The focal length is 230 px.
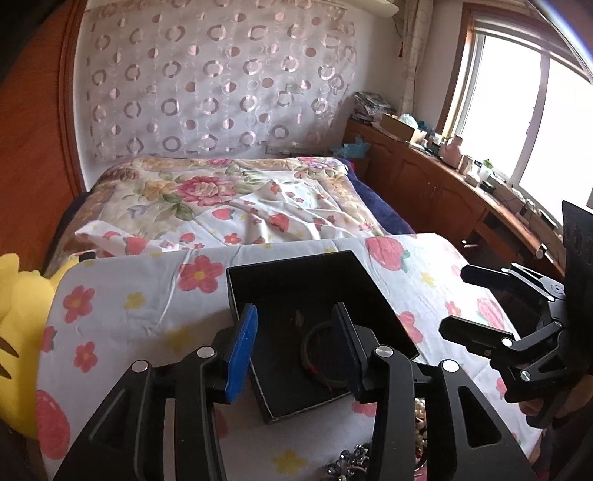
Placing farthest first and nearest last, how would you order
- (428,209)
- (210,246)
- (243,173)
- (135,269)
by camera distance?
(428,209), (243,173), (210,246), (135,269)

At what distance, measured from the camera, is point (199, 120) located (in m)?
1.493

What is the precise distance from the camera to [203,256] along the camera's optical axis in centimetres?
26.9

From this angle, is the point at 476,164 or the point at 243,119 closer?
the point at 476,164

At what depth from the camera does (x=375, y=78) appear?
164.3 cm

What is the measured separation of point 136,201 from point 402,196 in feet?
5.378

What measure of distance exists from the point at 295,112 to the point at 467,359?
2.027 m

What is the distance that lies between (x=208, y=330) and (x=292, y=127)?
1.982 meters

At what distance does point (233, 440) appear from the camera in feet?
0.423

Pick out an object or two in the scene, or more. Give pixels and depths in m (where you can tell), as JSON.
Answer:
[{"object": "yellow plush toy", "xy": [15, 333]}, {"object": "open black box", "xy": [297, 285], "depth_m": 0.227}, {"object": "green bangle", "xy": [321, 355]}]

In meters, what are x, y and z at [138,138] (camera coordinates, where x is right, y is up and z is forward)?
(-1.286, 0.922, 1.362)

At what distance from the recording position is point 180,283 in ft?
0.765

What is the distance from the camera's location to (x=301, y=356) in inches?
7.51

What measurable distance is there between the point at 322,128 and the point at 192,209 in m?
1.602

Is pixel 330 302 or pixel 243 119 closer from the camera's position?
pixel 330 302

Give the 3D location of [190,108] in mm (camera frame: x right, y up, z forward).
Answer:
(-828, 1130, 1392)

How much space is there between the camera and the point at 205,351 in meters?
0.074

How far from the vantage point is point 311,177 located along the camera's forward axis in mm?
1145
